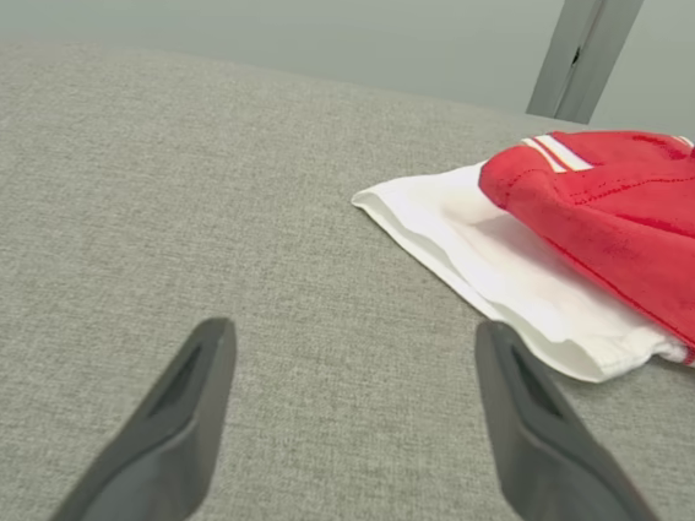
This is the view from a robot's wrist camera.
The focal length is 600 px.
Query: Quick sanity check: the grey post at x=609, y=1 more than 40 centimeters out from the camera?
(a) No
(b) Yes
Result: (b) Yes
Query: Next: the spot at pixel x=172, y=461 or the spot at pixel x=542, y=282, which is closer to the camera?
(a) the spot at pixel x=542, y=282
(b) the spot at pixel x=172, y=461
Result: (b) the spot at pixel x=172, y=461
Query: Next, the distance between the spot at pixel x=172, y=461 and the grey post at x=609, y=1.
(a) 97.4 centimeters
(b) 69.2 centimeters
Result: (b) 69.2 centimeters
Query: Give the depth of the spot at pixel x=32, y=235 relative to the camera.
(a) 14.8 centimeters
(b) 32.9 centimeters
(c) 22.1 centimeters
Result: (c) 22.1 centimeters
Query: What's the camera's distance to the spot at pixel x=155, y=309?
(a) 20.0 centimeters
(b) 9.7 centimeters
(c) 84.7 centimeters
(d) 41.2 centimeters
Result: (a) 20.0 centimeters
